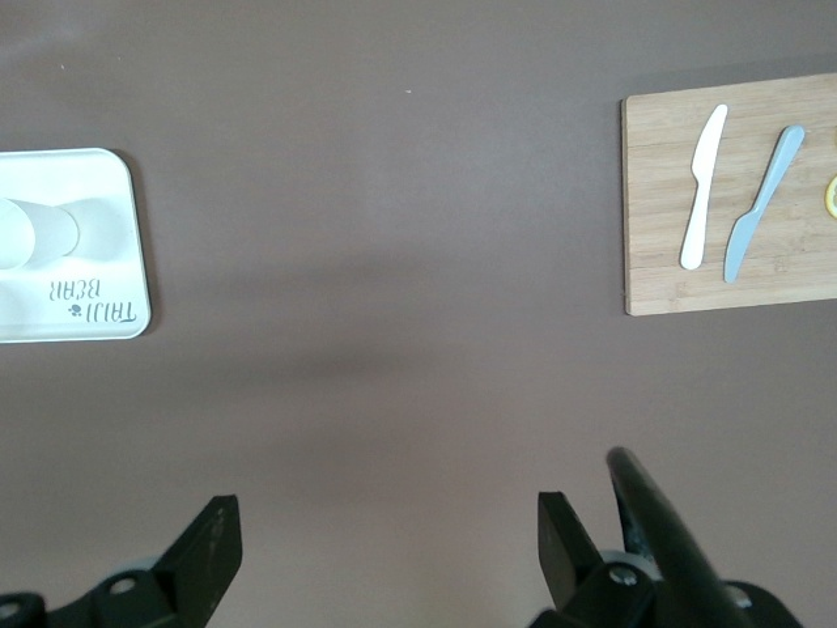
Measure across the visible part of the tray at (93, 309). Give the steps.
Real size: about 22.3 cm
Opposite edges: (69, 150), (75, 340)
Apparent size = sqrt((75 - 69)^2 + (340 - 150)^2) = 190 px
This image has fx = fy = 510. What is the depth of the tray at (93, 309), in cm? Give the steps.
Depth = focal length * real size / apparent size = 510 * 22.3 / 190 = 59.9 cm
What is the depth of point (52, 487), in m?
0.66
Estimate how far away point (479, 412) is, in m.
0.62
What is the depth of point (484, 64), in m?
0.54
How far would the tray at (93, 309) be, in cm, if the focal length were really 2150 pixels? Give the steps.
Depth = focal length * real size / apparent size = 2150 * 22.3 / 190 = 252.3 cm
